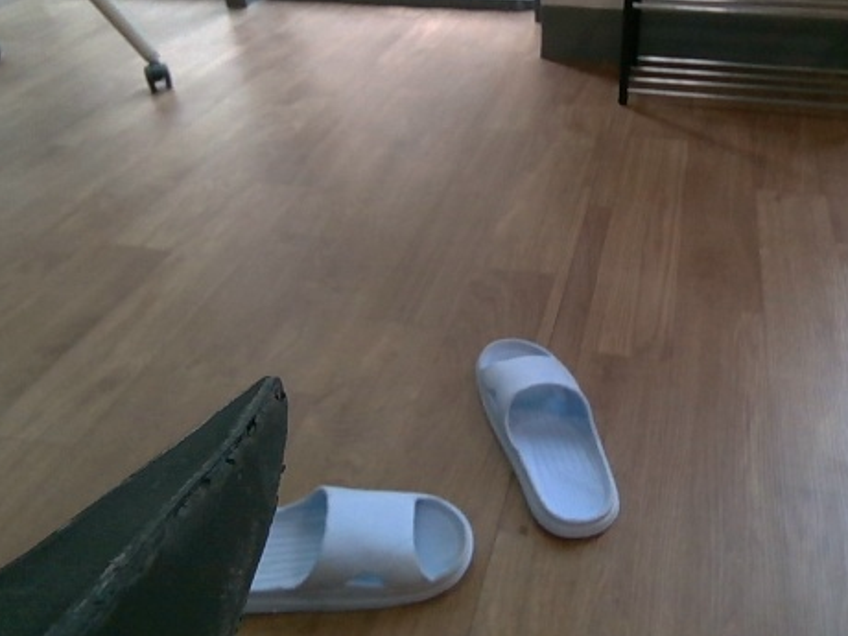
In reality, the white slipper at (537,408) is 9 cm wide.
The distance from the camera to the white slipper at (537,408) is 74 cm.
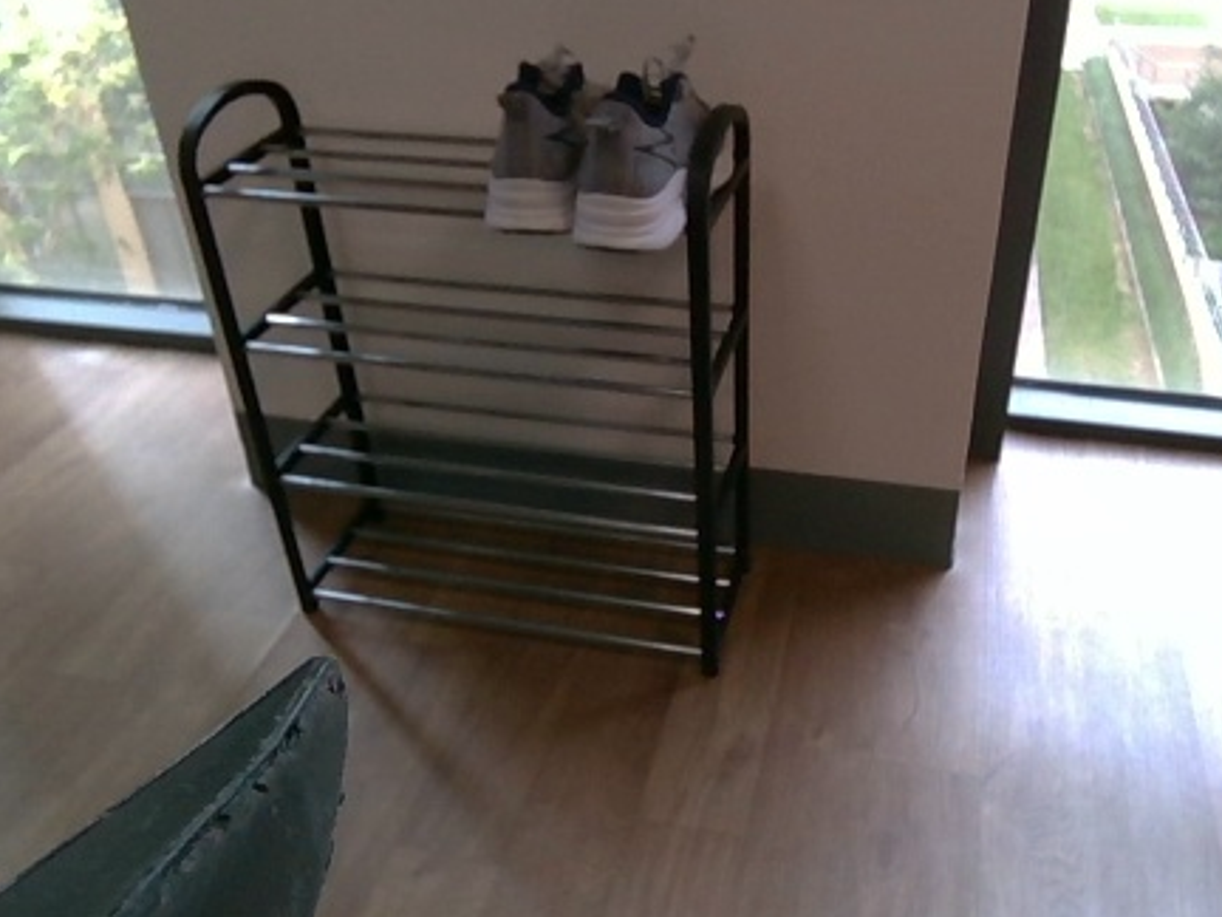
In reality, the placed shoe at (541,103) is 7 cm wide.
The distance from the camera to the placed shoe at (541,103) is 93 cm.
